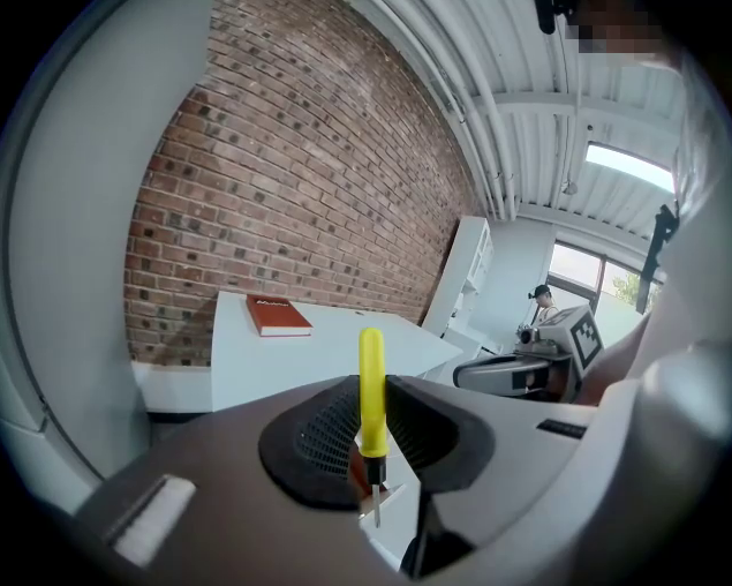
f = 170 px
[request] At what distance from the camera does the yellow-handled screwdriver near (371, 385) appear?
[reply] 4.2 inches
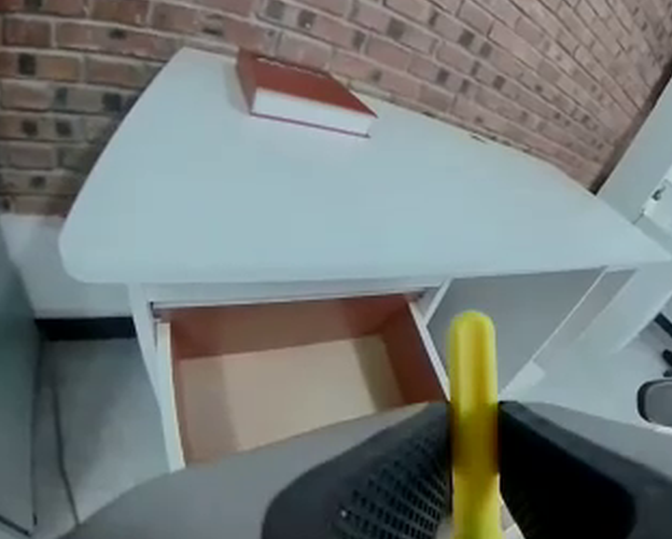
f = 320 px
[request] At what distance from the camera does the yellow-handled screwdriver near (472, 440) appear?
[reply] 4.0 inches
